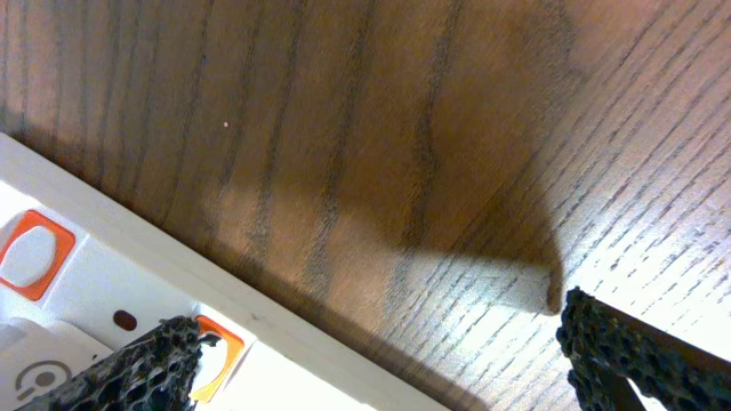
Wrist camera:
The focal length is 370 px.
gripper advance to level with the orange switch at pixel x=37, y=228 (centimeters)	1.7
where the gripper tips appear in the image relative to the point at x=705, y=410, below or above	above
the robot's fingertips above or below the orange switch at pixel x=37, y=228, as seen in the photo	below
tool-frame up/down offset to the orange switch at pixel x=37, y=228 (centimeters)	2.3 up
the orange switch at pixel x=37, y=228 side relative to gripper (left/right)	left
